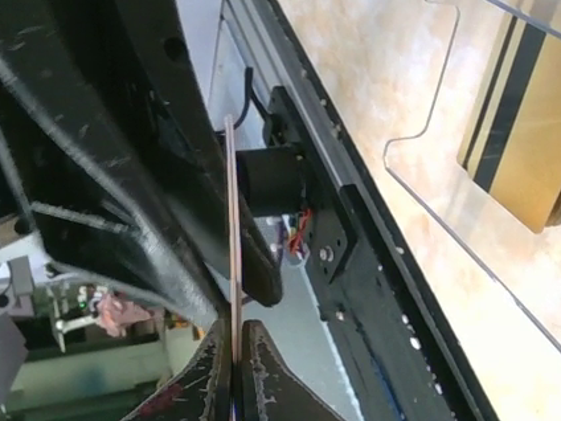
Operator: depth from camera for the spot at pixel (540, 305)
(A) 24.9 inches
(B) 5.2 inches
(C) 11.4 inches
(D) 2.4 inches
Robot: (C) 11.4 inches
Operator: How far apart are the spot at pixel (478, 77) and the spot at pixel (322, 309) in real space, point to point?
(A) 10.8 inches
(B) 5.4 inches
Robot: (A) 10.8 inches
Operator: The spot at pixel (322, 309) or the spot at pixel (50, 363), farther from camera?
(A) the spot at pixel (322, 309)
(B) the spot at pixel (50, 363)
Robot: (B) the spot at pixel (50, 363)
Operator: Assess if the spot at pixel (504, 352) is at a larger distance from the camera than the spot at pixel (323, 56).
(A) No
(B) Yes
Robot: (A) No
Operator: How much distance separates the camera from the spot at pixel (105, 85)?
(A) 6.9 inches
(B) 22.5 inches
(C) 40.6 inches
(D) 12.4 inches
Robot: (A) 6.9 inches
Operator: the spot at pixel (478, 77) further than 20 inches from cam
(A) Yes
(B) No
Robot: (B) No
